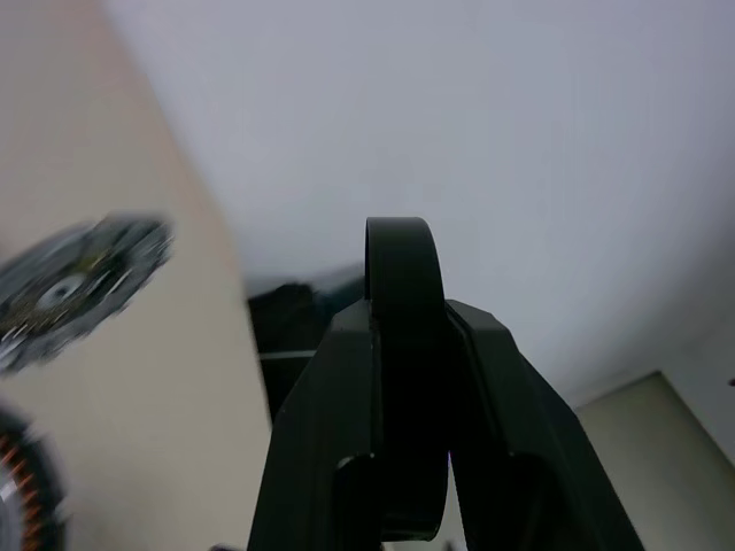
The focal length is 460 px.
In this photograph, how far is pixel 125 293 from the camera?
7.87 inches

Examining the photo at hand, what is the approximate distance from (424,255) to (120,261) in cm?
13.5

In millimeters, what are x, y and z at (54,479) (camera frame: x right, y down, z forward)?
(-135, 86, 191)

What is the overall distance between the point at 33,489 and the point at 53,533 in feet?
0.063

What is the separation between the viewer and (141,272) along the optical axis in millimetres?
195

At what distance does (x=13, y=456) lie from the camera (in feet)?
0.568

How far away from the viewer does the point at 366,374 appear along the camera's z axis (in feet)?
0.213

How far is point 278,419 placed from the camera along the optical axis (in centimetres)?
6.3

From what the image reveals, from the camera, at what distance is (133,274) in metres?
0.192

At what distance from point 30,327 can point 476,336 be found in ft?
0.551

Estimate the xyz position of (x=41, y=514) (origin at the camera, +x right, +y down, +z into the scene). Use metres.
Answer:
(-0.128, 0.093, 0.175)

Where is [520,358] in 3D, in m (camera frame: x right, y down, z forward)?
(0.024, 0.012, 0.070)

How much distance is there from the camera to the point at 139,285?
203 millimetres

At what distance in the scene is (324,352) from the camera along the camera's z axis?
71mm

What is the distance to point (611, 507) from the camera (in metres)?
0.058
